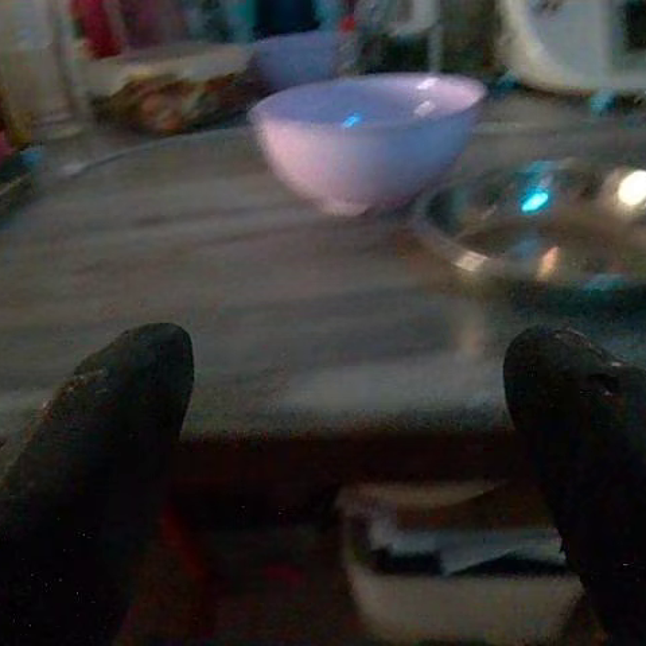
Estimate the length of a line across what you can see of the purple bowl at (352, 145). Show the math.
Actual span ≈ 12.8 cm
Edge pixels: (268, 161), (474, 123)
Apparent span = sqrt((474 - 268)^2 + (161 - 123)^2) = 209 px
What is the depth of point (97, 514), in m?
0.064
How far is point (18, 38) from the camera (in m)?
0.567
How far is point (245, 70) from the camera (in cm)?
60.3
